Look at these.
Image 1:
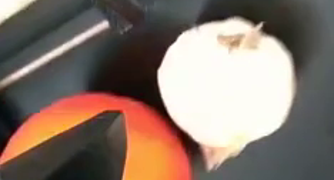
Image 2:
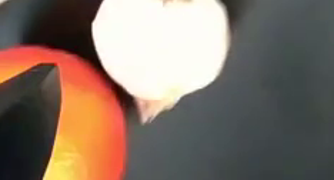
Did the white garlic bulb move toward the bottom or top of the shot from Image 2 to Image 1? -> bottom
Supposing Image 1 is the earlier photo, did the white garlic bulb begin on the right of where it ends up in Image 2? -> yes
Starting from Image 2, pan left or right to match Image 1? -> left
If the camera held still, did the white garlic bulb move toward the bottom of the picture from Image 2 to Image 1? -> yes
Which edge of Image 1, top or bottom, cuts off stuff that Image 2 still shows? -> bottom
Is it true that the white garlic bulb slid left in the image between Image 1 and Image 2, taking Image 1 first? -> yes
